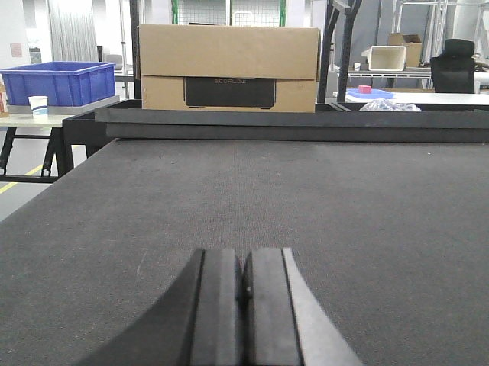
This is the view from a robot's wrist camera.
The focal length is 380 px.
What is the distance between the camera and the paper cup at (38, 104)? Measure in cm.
142.8 centimetres
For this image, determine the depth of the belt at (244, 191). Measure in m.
0.642 metres
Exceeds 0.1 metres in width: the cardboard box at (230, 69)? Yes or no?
yes
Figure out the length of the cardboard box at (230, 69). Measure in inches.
17.7 inches
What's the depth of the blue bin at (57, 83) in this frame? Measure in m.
1.491 metres
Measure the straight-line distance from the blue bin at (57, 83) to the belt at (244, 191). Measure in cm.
116.3 centimetres
